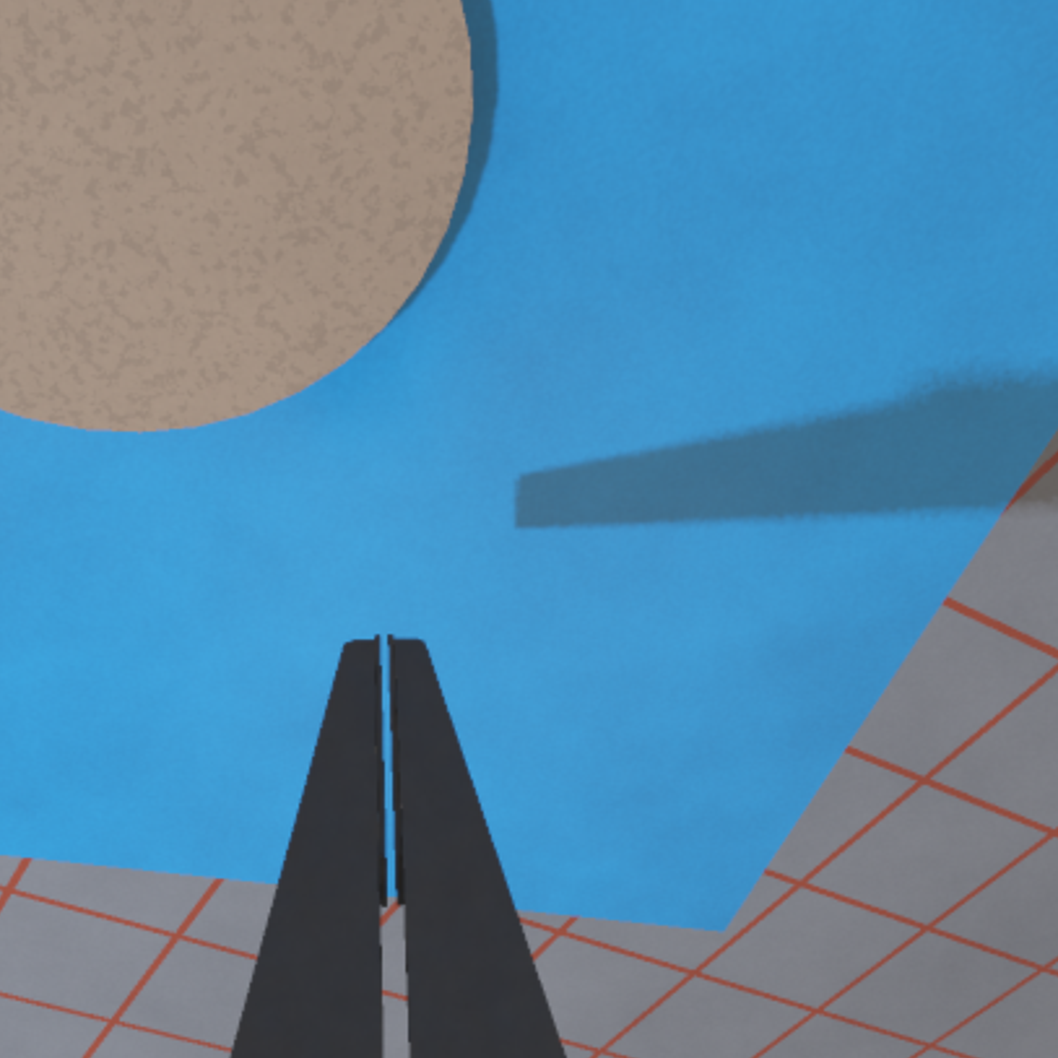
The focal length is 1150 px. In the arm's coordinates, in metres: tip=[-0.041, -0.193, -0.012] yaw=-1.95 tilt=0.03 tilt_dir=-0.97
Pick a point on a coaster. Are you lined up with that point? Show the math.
Coaster: pixel (87, 105)
Spot straight below the gripper: (377, 521)
Gap right in the image ≈ -0.031 m
Gap up in the image ≈ 0.064 m
Image right, in the arm's axes = (cos(yaw), sin(yaw)) = (cos(-1.95), sin(-1.95)) = (-0.370, -0.929)
Image up, in the arm's axes = (-sin(yaw), cos(yaw)) = (0.929, -0.370)
Move = gap right × image right + gap up × image up = -0.031 × (-0.370, -0.929) + 0.064 × (0.929, -0.370) = (0.071, 0.005) m
New position = tip + move = (-0.041, -0.193) + (0.071, 0.005) = (0.030, -0.188) m
Length of the move = √(0.071² + 0.005²) = 0.071 m
Lined up (within 0.02 m)? 0.071 ≥ 0.02, so no
